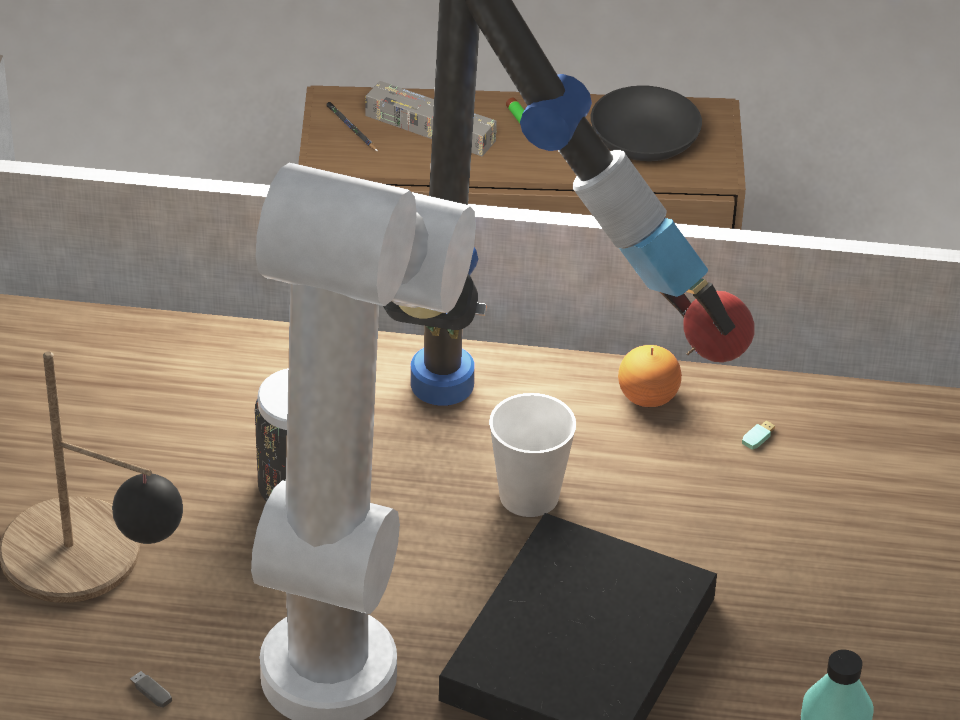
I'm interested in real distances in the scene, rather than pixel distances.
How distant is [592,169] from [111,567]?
619 millimetres

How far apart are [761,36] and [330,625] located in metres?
2.494

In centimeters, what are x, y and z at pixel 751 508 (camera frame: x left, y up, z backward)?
(-27.9, -15.3, -290.5)

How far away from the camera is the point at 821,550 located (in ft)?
9.393

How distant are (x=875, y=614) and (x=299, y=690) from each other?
58.2 cm

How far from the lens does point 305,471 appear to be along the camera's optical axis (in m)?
2.507

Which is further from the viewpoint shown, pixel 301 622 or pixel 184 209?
pixel 184 209

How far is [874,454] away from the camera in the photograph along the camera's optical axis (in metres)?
2.968

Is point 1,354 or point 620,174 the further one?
point 1,354

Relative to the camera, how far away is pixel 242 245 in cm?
313.8

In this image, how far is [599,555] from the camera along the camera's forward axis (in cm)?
279.9

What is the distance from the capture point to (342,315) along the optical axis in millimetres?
2400

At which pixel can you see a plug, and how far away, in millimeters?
(758, 435), 2974 millimeters

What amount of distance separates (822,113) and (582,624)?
2.164 m

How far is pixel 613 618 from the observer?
8.980 feet

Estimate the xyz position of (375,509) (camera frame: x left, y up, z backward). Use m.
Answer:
(0.095, -0.136, -2.575)

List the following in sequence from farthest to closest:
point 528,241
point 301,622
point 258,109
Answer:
point 258,109 > point 528,241 > point 301,622

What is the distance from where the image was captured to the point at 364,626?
2.653m
